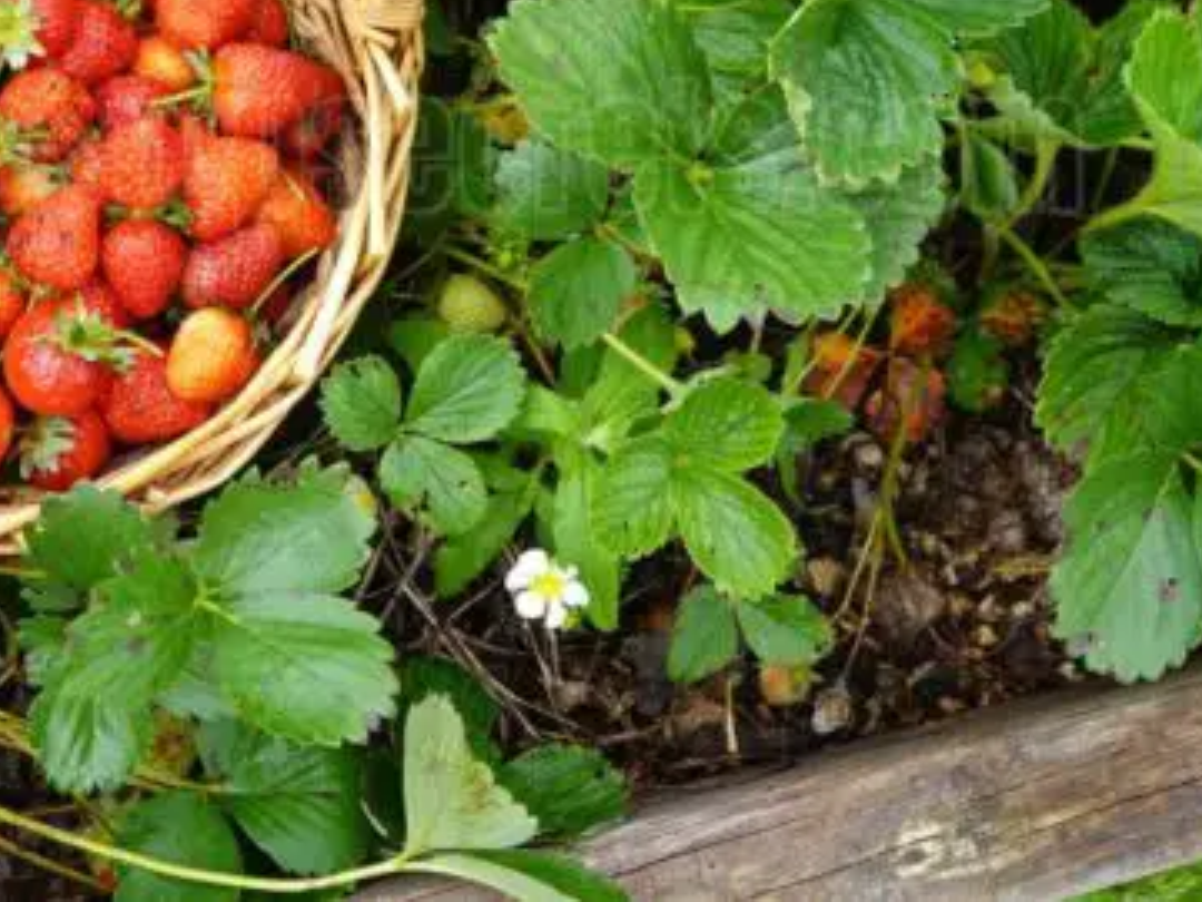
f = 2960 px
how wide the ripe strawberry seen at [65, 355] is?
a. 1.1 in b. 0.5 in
a
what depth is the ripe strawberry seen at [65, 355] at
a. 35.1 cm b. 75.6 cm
b
